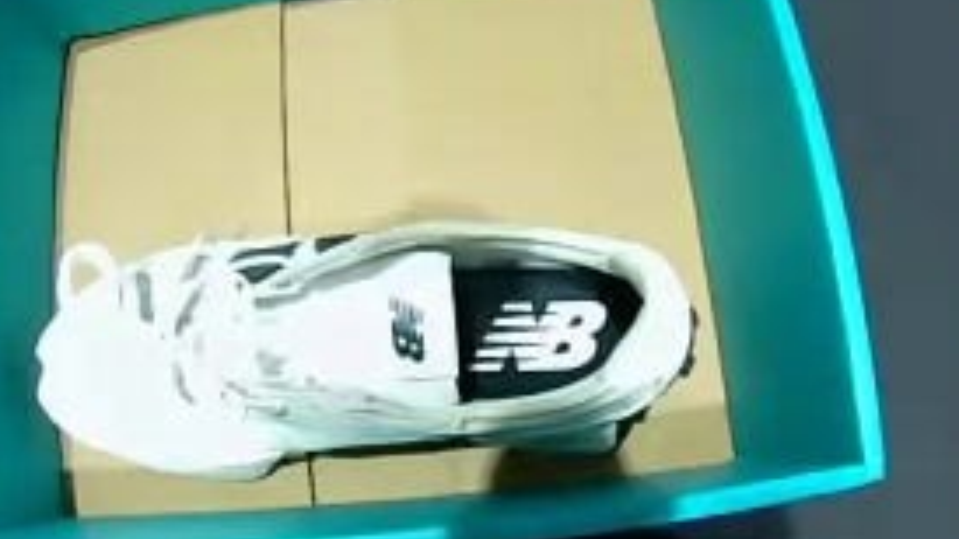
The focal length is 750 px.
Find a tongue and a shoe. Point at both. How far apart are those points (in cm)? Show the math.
Tongue: at (372, 327), depth ≈ 25.8 cm
Shoe: at (201, 358), depth ≈ 26.8 cm
Gap across the image ≈ 7.1 cm
Depth gap = 26.8 - 25.8 = 1.0 cm
Straight-line distance = √(gap across the image² + depth gap²) = √(7.1² + 1.0²) = 7.2 cm
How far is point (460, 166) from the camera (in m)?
0.372
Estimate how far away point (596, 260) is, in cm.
27.9
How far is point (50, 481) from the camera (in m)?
0.332
